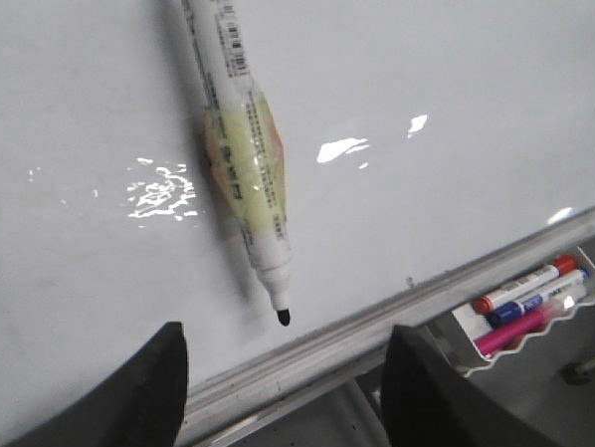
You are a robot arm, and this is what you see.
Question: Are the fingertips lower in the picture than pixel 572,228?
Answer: yes

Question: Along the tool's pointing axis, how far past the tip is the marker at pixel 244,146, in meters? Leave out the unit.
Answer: 0.064

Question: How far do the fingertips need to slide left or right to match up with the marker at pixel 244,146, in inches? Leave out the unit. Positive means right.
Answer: -0.5

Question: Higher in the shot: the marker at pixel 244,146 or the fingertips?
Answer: the marker at pixel 244,146

